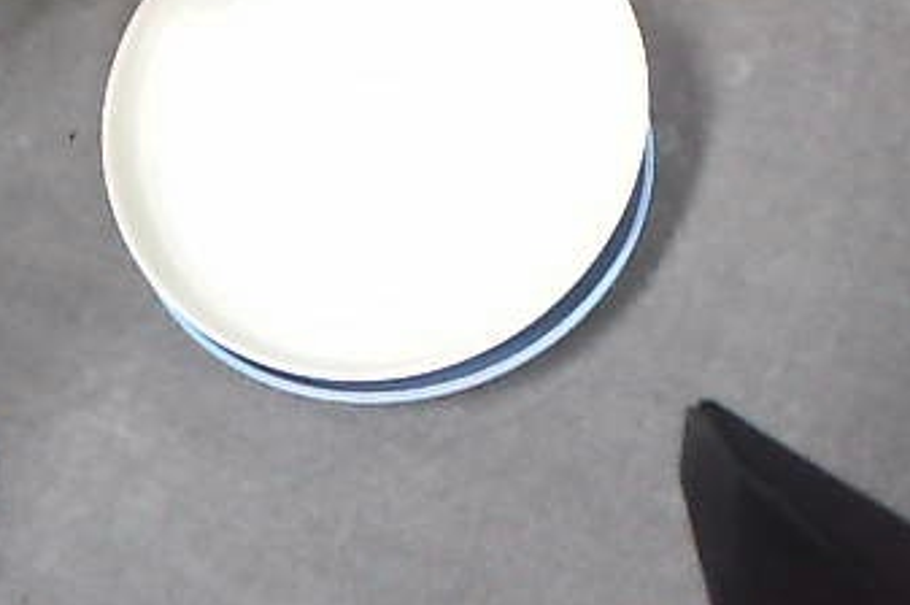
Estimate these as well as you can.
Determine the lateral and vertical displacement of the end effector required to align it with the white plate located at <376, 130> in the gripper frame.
right: 1.6 cm / down: 8.8 cm
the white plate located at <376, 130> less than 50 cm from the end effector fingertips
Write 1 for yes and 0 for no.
1
